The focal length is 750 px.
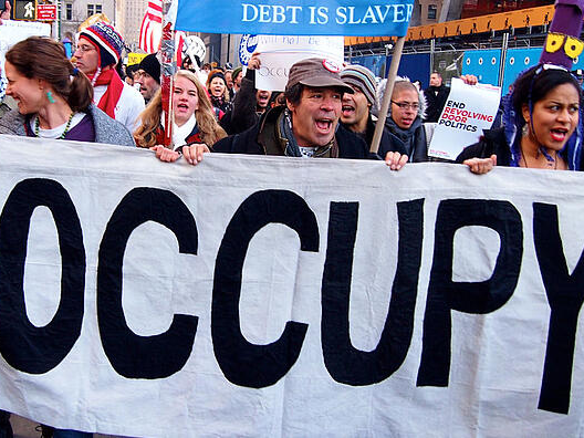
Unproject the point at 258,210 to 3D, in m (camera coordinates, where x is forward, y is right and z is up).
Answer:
(2.98, -0.13, 0.03)

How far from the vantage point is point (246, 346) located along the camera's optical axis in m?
2.93

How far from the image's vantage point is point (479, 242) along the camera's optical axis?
117 inches

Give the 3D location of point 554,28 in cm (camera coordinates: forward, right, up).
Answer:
(387, 136, 99)

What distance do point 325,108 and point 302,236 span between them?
23.7 inches

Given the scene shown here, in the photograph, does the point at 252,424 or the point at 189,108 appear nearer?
the point at 252,424

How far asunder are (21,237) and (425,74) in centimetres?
2274

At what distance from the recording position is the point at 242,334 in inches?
116

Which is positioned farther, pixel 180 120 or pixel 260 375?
pixel 180 120

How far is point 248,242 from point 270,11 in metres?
1.06

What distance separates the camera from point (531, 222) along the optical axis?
2967mm

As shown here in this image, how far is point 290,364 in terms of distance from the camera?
291 centimetres

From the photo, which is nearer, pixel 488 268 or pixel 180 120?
pixel 488 268

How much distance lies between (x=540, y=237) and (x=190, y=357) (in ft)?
4.79

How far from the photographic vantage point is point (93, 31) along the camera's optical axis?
5.61m

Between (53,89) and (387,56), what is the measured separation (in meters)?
26.9

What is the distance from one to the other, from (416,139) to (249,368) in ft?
9.53

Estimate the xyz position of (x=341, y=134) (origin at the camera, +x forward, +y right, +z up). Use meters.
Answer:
(3.42, 0.23, 0.39)

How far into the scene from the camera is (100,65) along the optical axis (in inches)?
222

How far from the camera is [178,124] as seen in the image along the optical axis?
16.3 ft

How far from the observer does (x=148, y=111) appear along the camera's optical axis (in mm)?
4915
